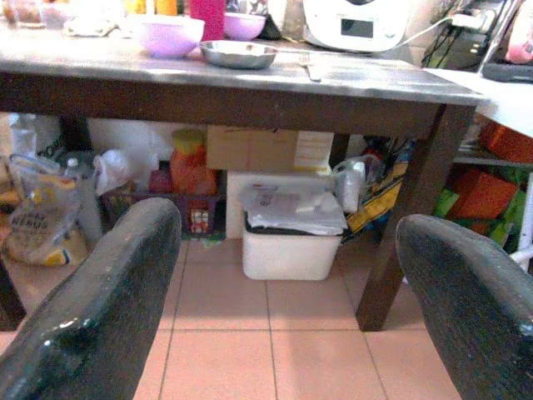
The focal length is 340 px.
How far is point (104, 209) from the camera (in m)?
1.249
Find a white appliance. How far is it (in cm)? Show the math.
Position in the image: (366, 20)
Endpoints: (306, 26), (406, 26)
Span in the image = 406 - 306 = 100 px
Physical span ≈ 28.3 cm
Depth = focal length · physical span / span in the image = 340 · 28.3 / 100 = 96.2 cm
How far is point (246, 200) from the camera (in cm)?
109.5
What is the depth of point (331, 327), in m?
1.006
